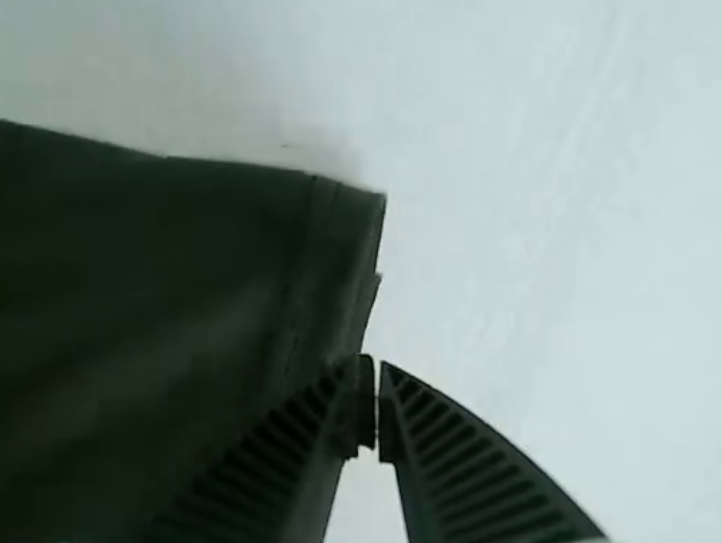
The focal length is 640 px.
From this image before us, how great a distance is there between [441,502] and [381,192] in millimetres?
108

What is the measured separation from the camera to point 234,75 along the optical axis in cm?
17.6

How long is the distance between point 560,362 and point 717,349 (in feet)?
0.168

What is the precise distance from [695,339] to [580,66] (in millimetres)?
91

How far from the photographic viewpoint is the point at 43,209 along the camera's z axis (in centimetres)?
17.0

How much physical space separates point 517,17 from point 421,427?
0.124 metres

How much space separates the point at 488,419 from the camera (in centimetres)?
19.5

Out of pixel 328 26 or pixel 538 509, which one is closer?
pixel 538 509

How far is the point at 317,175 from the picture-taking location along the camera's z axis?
180 mm

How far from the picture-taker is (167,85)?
17.5 cm

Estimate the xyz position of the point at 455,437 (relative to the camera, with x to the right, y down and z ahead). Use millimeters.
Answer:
(16, 27, 105)

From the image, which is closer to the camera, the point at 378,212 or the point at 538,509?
the point at 538,509

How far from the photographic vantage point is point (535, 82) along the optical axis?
18.0cm

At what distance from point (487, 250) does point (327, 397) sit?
0.280 ft

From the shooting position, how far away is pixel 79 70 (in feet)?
0.570

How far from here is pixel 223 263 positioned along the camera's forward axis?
6.87 inches

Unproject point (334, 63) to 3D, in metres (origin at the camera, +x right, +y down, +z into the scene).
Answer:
(-0.007, -0.056, 0.177)

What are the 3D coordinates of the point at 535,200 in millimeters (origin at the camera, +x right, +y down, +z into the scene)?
(51, -21, 185)

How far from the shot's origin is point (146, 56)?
17.4 cm

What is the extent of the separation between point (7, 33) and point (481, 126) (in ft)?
0.411
